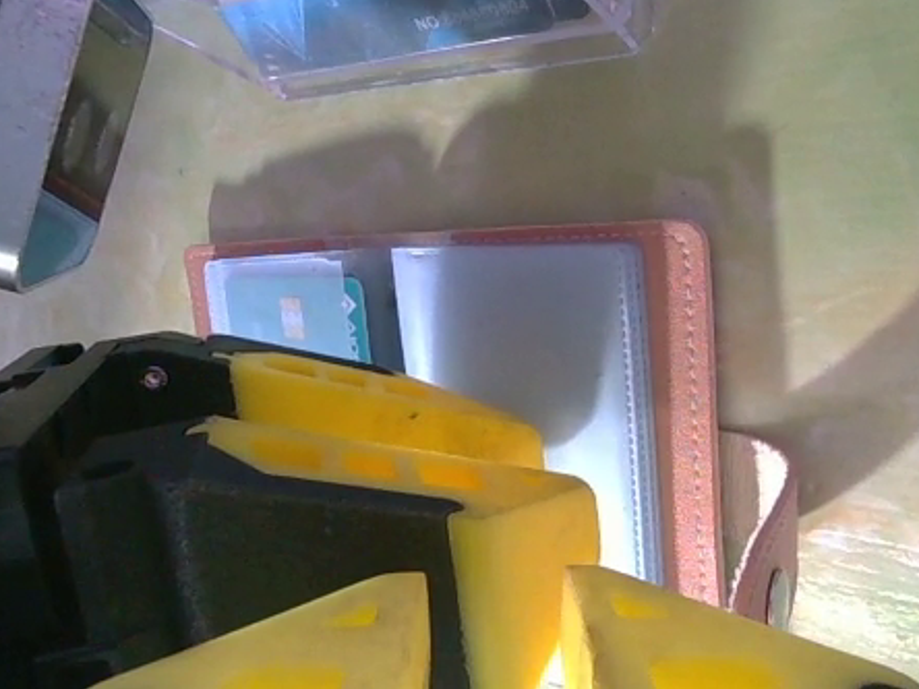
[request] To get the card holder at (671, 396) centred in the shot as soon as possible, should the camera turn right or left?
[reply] right
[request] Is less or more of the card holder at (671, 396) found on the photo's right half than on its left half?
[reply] more
